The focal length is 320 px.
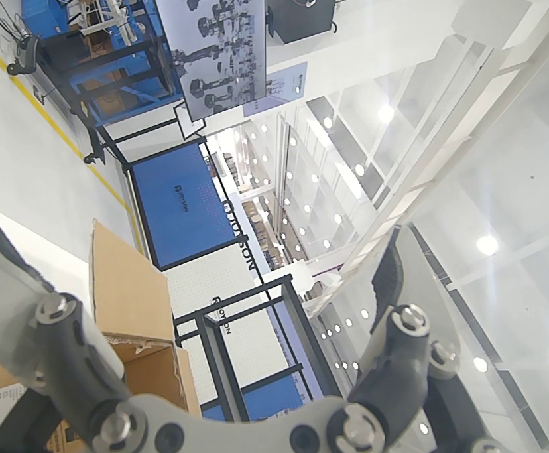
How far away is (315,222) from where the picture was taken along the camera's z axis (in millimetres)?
6820

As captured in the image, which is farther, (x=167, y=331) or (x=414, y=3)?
(x=414, y=3)

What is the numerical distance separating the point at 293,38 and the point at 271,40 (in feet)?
0.791

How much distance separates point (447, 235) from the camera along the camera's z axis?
17.939 feet

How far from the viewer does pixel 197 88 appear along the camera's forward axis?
2.747 meters

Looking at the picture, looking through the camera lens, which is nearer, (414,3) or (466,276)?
(414,3)

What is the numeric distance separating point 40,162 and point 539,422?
712.5 centimetres

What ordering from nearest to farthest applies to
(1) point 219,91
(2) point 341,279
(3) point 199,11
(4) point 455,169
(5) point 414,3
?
1. (3) point 199,11
2. (1) point 219,91
3. (5) point 414,3
4. (4) point 455,169
5. (2) point 341,279

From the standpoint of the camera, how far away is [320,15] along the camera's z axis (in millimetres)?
3315

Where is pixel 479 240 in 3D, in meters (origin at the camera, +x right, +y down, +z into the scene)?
(3.068, 0.206, 5.011)

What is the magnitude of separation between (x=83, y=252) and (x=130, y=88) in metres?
1.774

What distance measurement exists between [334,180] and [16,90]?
17.204ft

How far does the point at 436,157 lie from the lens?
458.6 centimetres

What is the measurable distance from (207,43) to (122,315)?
8.622 feet

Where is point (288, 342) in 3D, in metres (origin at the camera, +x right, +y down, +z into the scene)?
(0.124, 1.085, 3.025)

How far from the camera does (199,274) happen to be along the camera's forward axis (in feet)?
11.061

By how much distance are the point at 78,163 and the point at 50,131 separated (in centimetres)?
38.5

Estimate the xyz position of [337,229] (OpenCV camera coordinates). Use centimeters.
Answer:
(127.0, 5.2, 667.4)

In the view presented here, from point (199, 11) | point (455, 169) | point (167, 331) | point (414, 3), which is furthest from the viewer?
point (455, 169)

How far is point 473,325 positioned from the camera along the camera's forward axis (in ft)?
17.695

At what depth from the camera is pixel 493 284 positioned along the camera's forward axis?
5056 mm

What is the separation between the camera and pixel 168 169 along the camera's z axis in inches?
154.55
